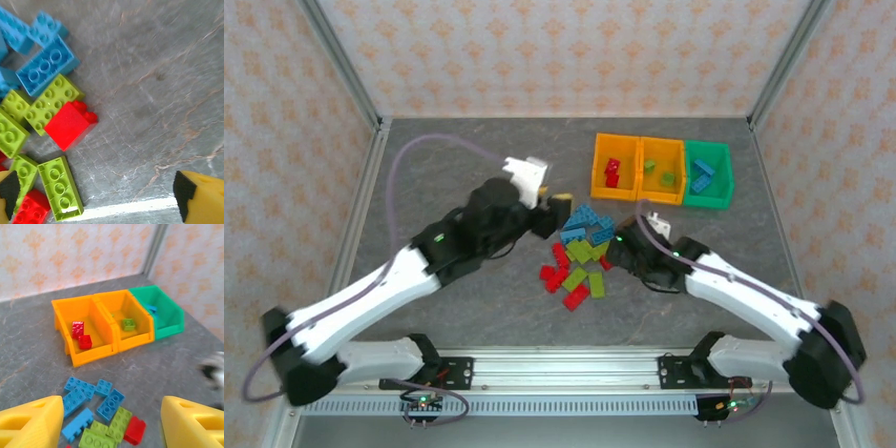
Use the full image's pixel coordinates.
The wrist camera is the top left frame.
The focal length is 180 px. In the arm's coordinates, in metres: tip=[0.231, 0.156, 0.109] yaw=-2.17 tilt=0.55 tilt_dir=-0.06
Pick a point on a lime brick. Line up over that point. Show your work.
Lime brick: at (60, 186)
Going straight down, the gripper lands at: (124, 145)
Offset right in the picture ≈ -0.070 m
Offset up in the picture ≈ -0.048 m
Picture right, in the arm's axes = (cos(yaw), sin(yaw)) = (cos(-2.17), sin(-2.17)) = (-0.564, -0.826)
Picture up, in the arm's axes = (-sin(yaw), cos(yaw)) = (0.826, -0.564)
Move = offset right × picture right + offset up × picture up = -0.070 × (-0.564, -0.826) + (-0.048) × (0.826, -0.564) = (0.000, 0.085) m
New position = tip + move = (0.231, 0.156) + (0.000, 0.085) = (0.231, 0.241) m
Length of the move = √(0.000² + 0.085²) = 0.085 m
Lined up already (within 0.02 m)? 0.085 ≥ 0.02, so no
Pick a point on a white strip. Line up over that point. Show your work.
White strip: at (130, 207)
Going straight down, the gripper lands at: (124, 145)
Offset right in the picture ≈ 0.006 m
Offset up in the picture ≈ -0.064 m
Picture right, in the arm's axes = (cos(yaw), sin(yaw)) = (cos(-2.17), sin(-2.17)) = (-0.564, -0.826)
Picture up, in the arm's axes = (-sin(yaw), cos(yaw)) = (0.826, -0.564)
Move = offset right × picture right + offset up × picture up = 0.006 × (-0.564, -0.826) + (-0.064) × (0.826, -0.564) = (-0.056, 0.031) m
New position = tip + move = (0.231, 0.156) + (-0.056, 0.031) = (0.175, 0.187) m
Length of the move = √((-0.056)² + 0.031²) = 0.064 m
Lined up already (within 0.02 m)? 0.064 ≥ 0.02, so no
